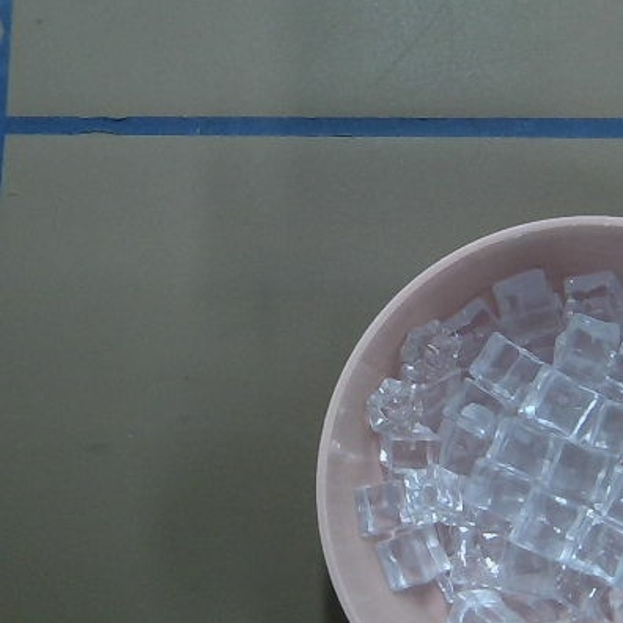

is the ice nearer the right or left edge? right
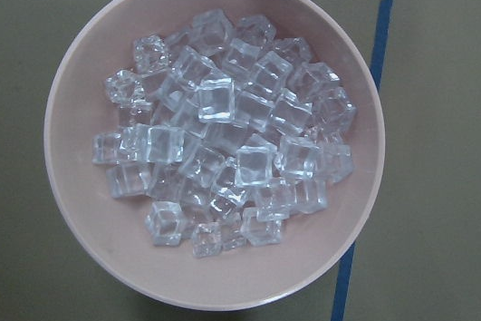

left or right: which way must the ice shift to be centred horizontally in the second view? right
